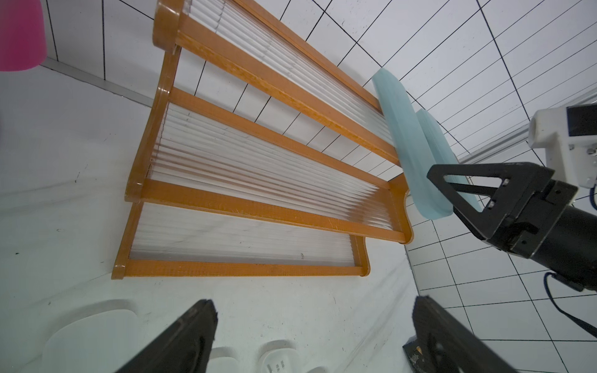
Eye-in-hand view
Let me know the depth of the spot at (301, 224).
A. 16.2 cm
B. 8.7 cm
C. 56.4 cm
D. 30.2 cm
D
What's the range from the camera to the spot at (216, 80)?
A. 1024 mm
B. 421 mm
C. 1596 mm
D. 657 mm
B
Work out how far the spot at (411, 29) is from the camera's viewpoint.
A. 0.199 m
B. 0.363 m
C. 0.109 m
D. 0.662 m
B
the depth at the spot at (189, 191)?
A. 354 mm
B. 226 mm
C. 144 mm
B
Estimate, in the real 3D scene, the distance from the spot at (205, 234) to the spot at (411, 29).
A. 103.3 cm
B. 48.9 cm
B
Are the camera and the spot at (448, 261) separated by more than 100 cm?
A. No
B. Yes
A
